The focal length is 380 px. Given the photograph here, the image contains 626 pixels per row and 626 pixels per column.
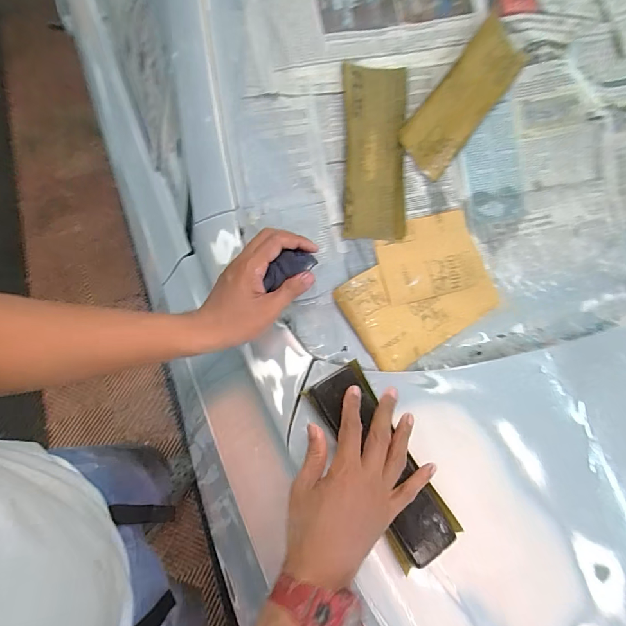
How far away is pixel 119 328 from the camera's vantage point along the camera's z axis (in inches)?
14.25

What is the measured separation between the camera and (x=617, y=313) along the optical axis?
57.8cm

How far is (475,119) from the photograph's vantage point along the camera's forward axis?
0.540m

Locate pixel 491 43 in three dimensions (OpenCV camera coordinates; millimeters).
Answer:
(244, -369, 522)

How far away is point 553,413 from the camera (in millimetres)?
504

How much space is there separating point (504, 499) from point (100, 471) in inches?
21.55

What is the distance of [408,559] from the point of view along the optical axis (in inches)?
16.77

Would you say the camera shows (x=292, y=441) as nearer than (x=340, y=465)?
No

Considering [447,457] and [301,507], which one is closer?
[301,507]

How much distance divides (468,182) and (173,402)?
1.190 metres

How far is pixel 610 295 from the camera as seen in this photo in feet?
1.976

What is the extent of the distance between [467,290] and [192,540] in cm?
115.5

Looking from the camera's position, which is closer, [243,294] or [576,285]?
[243,294]

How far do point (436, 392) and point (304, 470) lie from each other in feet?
0.693

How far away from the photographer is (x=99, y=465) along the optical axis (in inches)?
21.83

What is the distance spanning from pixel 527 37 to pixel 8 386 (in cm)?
75.6

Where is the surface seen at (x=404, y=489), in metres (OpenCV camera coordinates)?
(0.093, 0.179, 0.388)

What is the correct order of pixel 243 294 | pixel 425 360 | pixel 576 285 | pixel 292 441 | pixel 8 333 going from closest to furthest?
pixel 8 333 → pixel 243 294 → pixel 292 441 → pixel 425 360 → pixel 576 285

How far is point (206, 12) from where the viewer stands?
18.74 inches

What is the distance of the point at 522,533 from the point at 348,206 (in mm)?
465

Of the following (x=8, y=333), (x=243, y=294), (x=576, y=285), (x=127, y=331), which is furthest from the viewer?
(x=576, y=285)

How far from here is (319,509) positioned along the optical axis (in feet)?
1.104

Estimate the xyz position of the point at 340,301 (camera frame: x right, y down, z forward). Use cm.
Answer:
(3.9, -1.6, 52.7)
